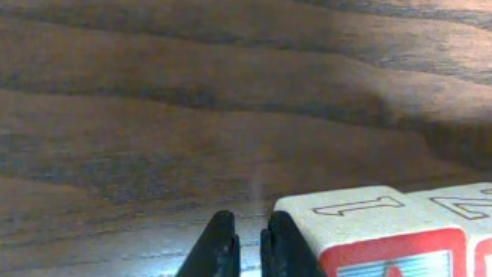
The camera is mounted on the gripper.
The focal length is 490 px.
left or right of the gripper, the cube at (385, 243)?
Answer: right
